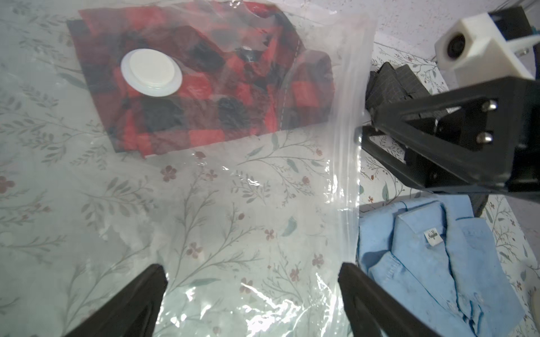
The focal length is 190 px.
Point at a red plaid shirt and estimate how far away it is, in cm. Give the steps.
Location: (257, 87)
Edges: (88, 86), (327, 54)
Apparent size = √((327 - 88)² + (86 - 54)²) = 241 px
True size ≈ 36.4 cm
Depth = focal length × true size / apparent size = 190 × 36.4 / 241 = 28.7 cm
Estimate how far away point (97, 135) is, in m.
0.190
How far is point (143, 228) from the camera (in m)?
0.176
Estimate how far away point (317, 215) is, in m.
0.235
